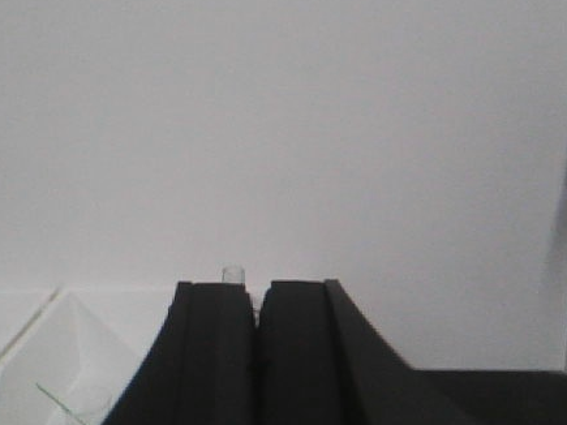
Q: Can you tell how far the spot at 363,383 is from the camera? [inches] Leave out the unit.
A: 3
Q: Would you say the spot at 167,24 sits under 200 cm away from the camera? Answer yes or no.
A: yes
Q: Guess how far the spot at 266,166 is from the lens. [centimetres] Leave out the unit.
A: 74
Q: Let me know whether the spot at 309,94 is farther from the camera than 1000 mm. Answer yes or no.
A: no
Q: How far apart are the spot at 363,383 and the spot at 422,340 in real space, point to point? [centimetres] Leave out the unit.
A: 74
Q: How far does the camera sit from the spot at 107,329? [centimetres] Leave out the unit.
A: 79
